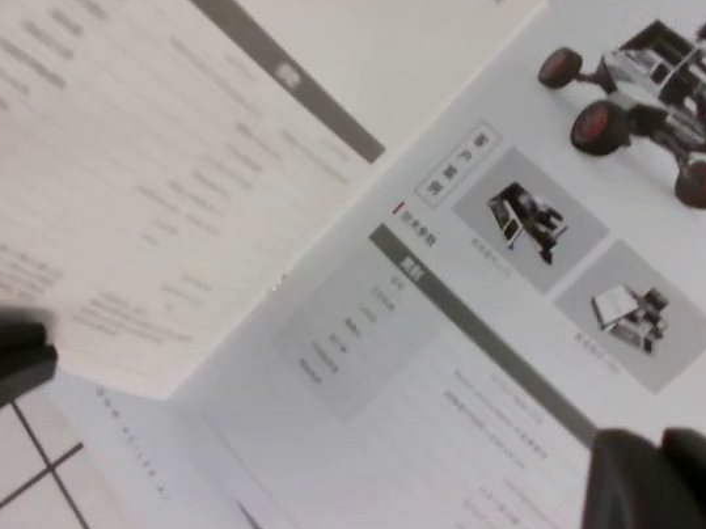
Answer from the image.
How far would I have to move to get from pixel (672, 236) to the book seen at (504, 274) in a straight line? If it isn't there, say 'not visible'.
Roughly 5.6 centimetres
